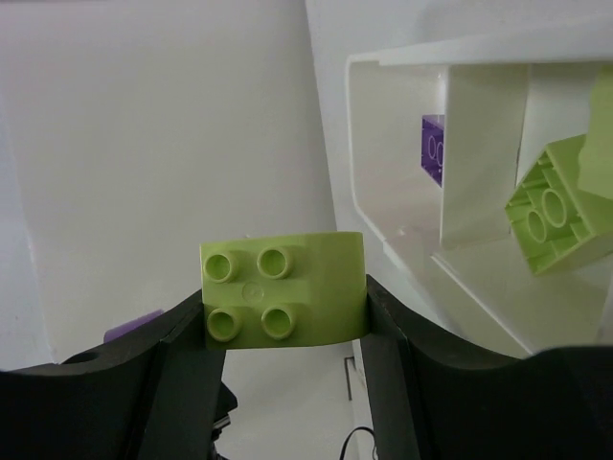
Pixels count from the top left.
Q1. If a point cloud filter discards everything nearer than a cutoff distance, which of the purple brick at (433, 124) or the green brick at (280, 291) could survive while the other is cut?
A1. the purple brick

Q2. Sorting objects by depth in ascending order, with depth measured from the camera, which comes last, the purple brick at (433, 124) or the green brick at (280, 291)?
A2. the purple brick

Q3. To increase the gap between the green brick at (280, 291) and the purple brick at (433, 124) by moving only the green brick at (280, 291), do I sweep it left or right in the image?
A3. left

